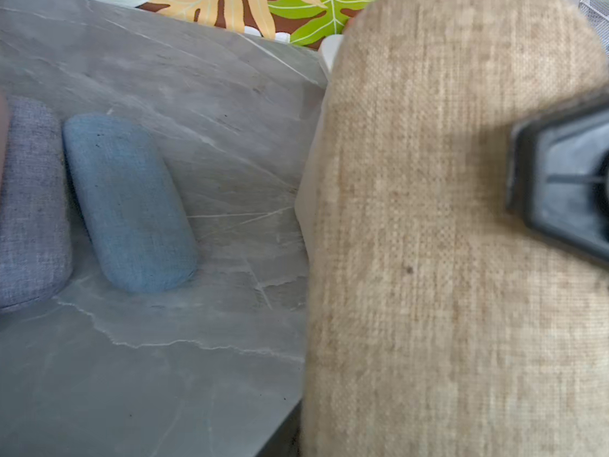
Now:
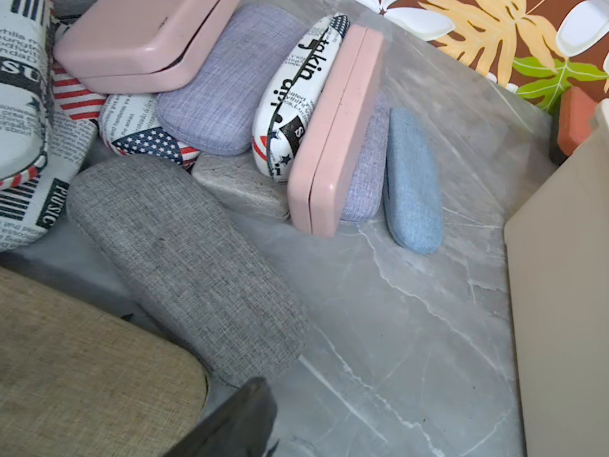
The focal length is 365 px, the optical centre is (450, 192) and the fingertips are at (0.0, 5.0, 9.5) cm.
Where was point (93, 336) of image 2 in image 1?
out of view
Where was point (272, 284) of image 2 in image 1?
out of view
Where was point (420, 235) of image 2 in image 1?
[151, 271]
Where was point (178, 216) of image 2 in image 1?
out of view
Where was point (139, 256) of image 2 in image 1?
out of view
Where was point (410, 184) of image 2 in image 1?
[117, 215]
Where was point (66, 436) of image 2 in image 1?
out of view
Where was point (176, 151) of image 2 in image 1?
out of view
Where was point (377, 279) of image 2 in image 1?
[108, 350]
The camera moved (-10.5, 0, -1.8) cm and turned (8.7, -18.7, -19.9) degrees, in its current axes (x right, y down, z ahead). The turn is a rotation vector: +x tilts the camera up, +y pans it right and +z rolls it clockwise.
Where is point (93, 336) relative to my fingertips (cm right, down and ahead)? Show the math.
Match in image 1: out of view, so can't triangulate
Estimated depth ≈ 17.4 cm
Right of the camera ≈ -17.1 cm
Down from the camera ≈ 6.4 cm
From the fingertips = (right, down, depth) − fingertips = (-17.1, 6.4, 17.4) − (0.0, 5.0, 9.5) = (-17.1, 1.4, 7.9) cm
Between the fingers? no
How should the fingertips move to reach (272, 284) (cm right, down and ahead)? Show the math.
Match in image 1: out of view, so can't triangulate
Estimated depth ≈ 23.1 cm
Right of the camera ≈ -11.3 cm
Down from the camera ≈ 5.5 cm
From the fingertips = (right, down, depth) − fingertips = (-11.3, 5.5, 23.1) − (0.0, 5.0, 9.5) = (-11.3, 0.5, 13.6) cm
Between the fingers? no
